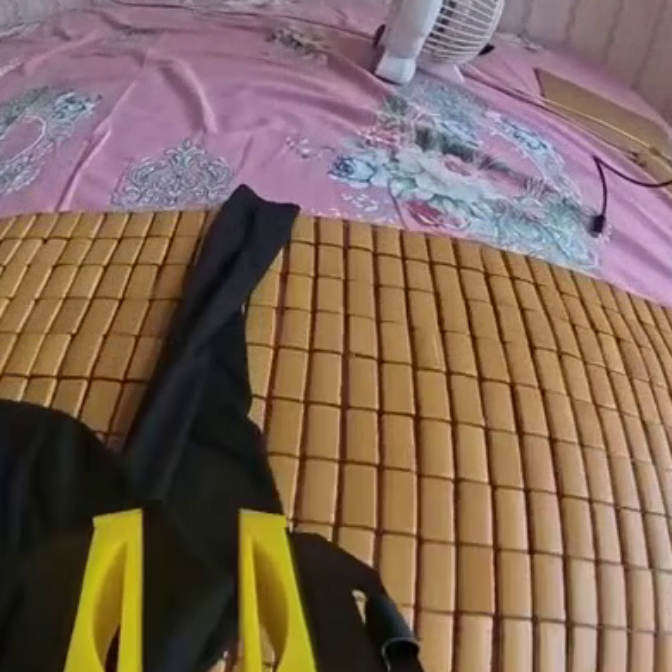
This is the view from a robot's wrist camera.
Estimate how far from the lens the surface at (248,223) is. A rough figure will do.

400 millimetres

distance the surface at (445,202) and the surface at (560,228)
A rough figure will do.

127 millimetres

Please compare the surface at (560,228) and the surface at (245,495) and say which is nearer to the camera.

the surface at (245,495)

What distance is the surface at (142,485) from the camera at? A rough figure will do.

227 millimetres

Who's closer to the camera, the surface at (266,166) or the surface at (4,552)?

the surface at (4,552)

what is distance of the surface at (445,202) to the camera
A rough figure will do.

491 millimetres

